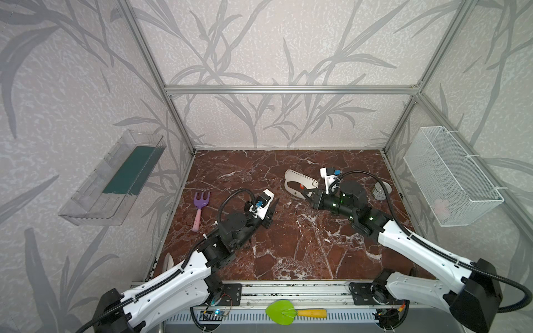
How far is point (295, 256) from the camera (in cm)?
84.6
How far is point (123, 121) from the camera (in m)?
0.739
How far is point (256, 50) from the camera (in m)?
0.853
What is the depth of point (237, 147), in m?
1.277
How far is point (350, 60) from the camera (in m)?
0.891
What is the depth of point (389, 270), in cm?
67.4
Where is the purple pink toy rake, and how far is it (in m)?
(202, 202), 0.992 m
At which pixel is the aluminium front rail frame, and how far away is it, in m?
(250, 293), 0.768 m
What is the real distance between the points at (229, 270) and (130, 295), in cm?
42.0
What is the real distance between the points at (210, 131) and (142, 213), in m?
0.545
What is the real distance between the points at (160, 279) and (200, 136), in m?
0.875
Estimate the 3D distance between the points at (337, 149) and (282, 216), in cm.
57.3
